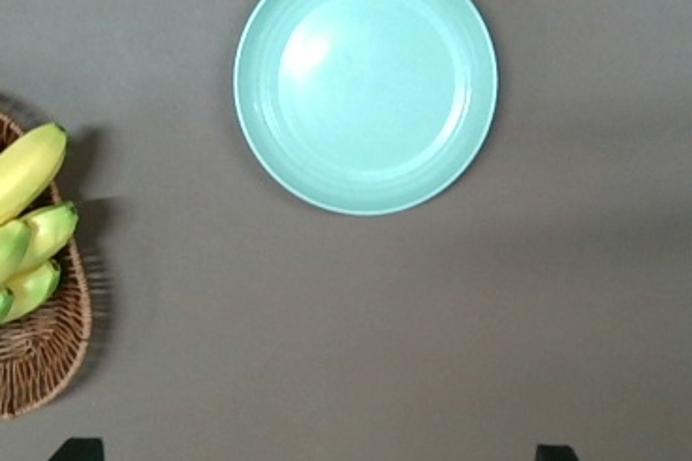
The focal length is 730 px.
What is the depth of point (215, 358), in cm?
62.1
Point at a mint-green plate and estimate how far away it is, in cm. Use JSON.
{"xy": [367, 79], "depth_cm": 56.7}
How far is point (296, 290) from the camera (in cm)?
60.7
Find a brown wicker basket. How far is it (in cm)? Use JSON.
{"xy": [19, 364], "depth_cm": 61.5}
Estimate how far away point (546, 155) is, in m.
0.58
